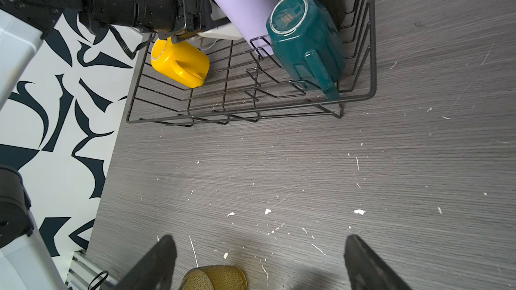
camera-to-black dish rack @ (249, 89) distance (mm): 428
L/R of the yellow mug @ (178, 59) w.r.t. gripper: left
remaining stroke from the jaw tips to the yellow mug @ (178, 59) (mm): 360
